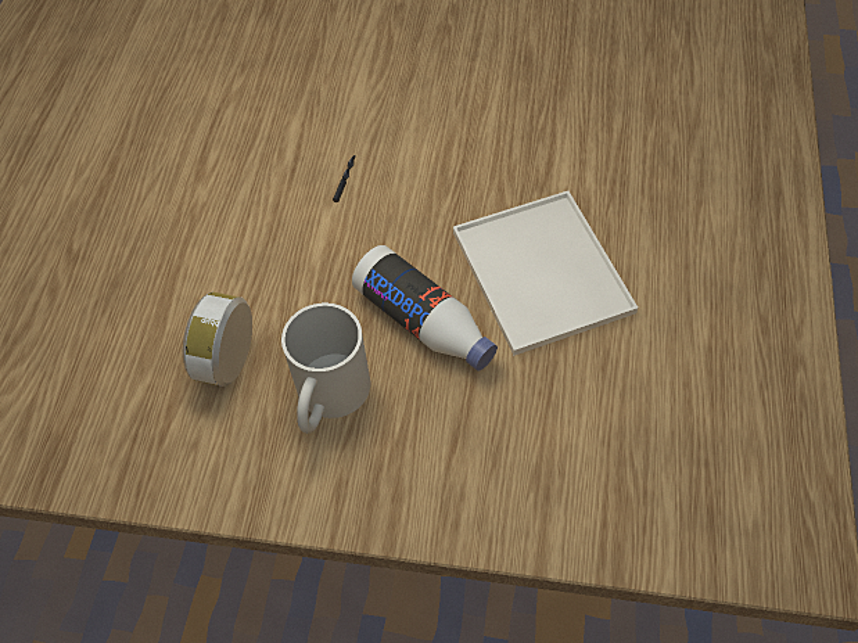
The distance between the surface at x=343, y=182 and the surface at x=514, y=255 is 20.9 cm.
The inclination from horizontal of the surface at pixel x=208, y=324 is 13°.
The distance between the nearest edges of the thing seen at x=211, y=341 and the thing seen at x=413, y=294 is 10.2 cm.
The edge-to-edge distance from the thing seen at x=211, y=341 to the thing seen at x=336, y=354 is 5.5 cm.
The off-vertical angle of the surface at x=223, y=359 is 1°.
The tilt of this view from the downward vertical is 32°.
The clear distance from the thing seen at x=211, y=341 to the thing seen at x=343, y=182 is 17.8 cm.
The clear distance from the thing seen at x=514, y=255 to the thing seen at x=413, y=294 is 2.2 cm.
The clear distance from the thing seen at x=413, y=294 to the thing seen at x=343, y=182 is 10.6 cm.
